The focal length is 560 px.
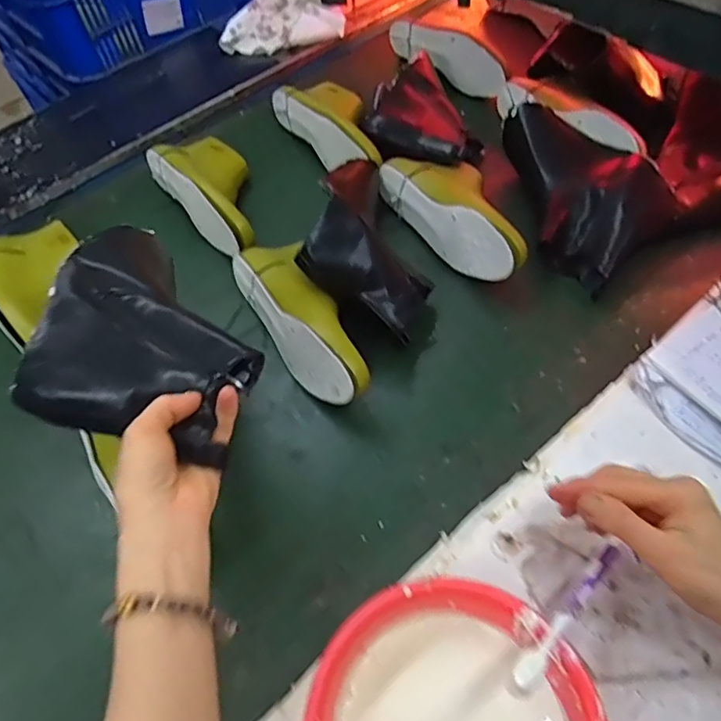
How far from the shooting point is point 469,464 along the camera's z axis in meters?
0.560

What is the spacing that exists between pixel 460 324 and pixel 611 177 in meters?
0.280

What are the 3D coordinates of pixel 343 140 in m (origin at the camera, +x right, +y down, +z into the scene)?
(-0.023, -0.302, 0.766)

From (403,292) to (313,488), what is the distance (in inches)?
9.23

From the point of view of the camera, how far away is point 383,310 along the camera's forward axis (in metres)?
0.598

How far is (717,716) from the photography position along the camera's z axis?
41.6cm

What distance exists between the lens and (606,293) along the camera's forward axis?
65.5 cm

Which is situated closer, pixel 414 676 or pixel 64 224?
pixel 414 676

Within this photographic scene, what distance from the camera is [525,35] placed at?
1.014m

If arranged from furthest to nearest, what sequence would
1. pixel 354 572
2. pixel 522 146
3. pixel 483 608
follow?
pixel 522 146
pixel 354 572
pixel 483 608

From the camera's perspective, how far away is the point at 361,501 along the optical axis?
553 millimetres

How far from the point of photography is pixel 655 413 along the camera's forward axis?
54.1 centimetres

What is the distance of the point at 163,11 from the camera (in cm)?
101.1

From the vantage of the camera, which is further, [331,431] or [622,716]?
[331,431]

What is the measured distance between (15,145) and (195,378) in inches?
27.96

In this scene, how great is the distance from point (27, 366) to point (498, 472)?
0.416 metres

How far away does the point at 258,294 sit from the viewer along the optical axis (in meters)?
0.651

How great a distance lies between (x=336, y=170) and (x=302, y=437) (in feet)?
1.133

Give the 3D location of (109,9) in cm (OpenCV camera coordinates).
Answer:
(-43.1, -60.2, 96.5)

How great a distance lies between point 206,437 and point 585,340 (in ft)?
1.462

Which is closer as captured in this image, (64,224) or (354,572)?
(354,572)

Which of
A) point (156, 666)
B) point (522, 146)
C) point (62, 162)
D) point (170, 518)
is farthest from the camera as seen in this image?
point (62, 162)

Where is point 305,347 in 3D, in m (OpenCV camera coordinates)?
(-0.057, -0.013, 0.578)
